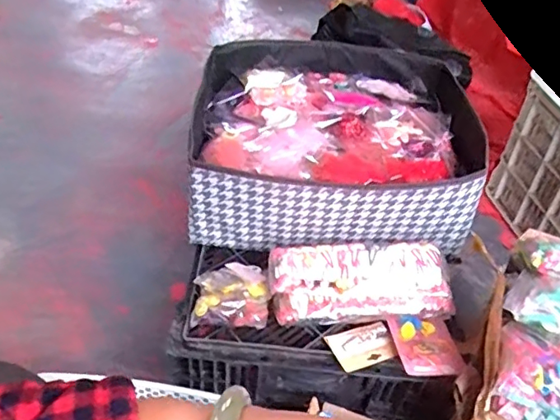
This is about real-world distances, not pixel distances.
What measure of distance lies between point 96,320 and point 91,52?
0.976 meters

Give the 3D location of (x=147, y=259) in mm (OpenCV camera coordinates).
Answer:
(-253, 94, 1036)

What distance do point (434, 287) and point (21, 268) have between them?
73.3 cm

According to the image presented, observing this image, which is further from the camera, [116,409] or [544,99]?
[544,99]

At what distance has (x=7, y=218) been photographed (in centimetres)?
111.7

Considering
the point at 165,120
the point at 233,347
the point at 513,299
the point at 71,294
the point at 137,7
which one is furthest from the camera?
the point at 137,7

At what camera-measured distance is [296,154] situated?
28.13 inches

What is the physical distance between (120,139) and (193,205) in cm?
72.8

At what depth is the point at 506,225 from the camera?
46.92 inches

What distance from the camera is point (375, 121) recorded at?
80.1 cm

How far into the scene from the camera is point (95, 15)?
172.3 cm

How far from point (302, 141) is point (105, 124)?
0.853 metres

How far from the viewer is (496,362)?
59.7 cm

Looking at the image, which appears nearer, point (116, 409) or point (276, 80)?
point (116, 409)

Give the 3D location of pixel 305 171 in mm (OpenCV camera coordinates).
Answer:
(34, -51, 717)

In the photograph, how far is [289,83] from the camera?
0.808 meters

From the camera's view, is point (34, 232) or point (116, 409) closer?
point (116, 409)

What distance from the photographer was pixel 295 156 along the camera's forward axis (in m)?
0.714

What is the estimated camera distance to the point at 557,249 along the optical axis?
652 millimetres

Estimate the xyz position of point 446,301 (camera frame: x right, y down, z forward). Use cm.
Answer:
(21.7, 11.8, 70.5)

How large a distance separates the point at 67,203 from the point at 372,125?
71.8 centimetres

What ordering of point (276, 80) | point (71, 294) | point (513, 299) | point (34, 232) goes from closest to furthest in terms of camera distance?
1. point (513, 299)
2. point (276, 80)
3. point (71, 294)
4. point (34, 232)

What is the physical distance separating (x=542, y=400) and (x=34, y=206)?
100.4 centimetres
